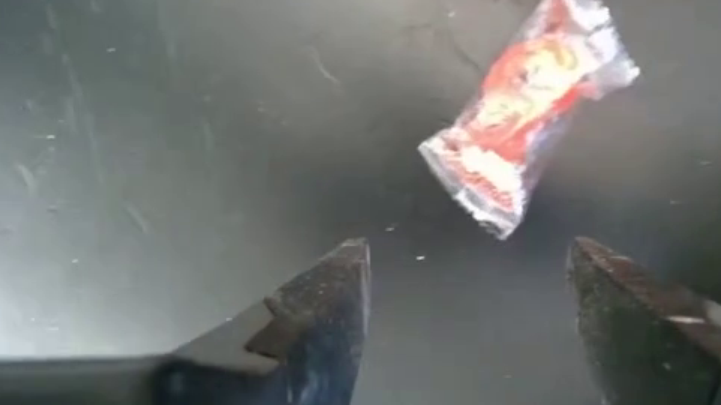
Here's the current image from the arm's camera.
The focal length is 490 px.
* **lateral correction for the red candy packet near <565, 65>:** right
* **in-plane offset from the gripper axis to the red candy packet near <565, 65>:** 29 millimetres right and 36 millimetres up
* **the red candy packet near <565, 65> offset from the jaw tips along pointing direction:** 47 millimetres
